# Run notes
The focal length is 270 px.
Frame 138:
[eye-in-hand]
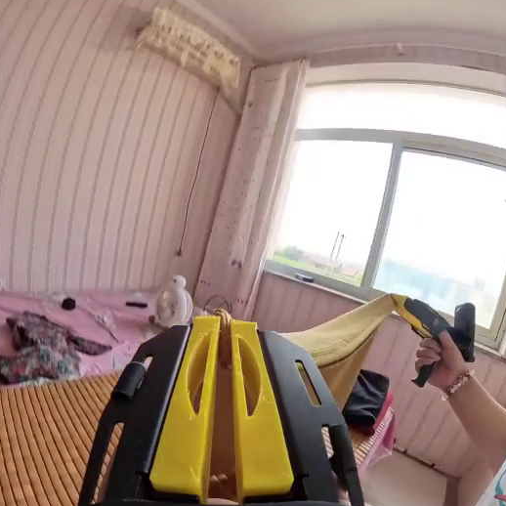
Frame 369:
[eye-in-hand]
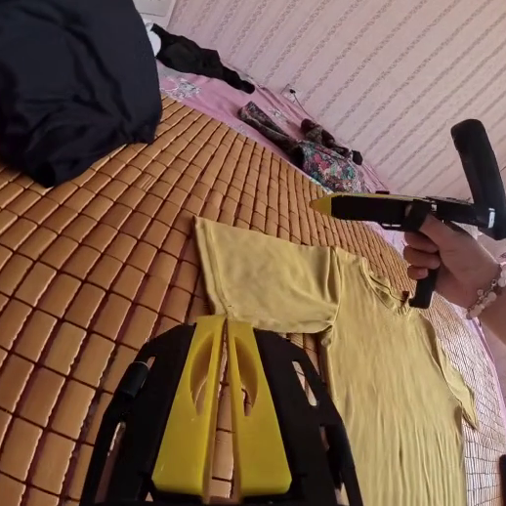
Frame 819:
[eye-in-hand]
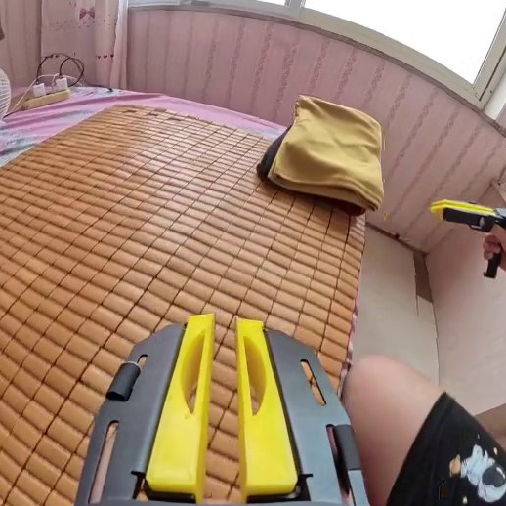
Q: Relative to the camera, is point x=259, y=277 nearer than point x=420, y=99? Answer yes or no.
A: Yes.
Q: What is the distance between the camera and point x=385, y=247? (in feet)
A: 5
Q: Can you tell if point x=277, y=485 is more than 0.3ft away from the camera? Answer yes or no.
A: No.
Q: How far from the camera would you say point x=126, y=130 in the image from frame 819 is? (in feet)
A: 2
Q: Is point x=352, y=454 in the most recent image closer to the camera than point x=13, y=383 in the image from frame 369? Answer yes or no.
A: Yes.
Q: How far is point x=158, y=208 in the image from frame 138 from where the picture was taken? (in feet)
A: 7
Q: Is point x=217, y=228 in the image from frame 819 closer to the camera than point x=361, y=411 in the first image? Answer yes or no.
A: Yes.
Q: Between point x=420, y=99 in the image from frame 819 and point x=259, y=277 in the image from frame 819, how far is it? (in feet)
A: 4
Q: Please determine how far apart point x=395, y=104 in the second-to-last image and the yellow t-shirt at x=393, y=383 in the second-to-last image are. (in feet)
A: 5
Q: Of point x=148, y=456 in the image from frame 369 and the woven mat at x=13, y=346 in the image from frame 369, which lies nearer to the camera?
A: point x=148, y=456 in the image from frame 369
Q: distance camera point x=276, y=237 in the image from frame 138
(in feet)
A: 8
